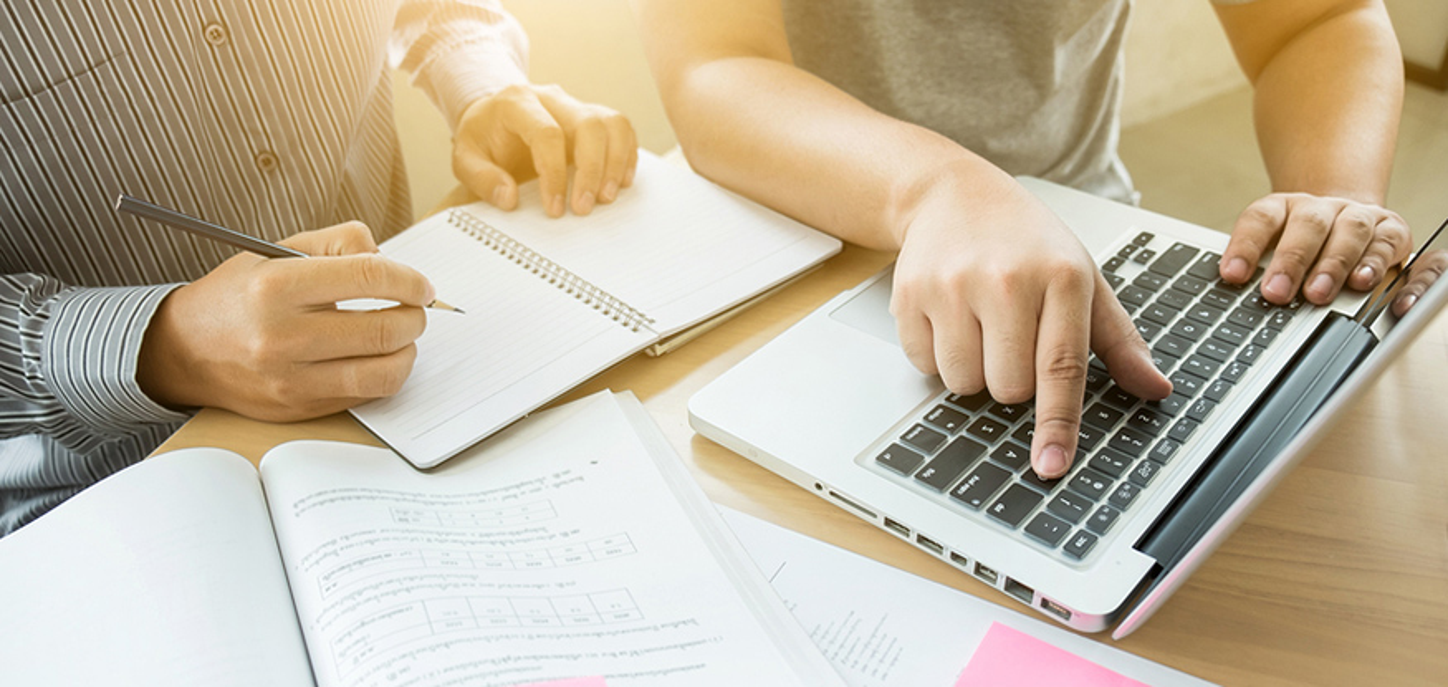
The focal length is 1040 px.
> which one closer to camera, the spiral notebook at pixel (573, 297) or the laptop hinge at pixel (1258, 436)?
the laptop hinge
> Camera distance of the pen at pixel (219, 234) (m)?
around 0.526 m
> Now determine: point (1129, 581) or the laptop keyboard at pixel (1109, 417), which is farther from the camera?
the laptop keyboard at pixel (1109, 417)
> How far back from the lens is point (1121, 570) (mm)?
around 415 mm
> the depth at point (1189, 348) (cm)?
around 52.3 cm
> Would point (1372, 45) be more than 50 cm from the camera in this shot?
yes
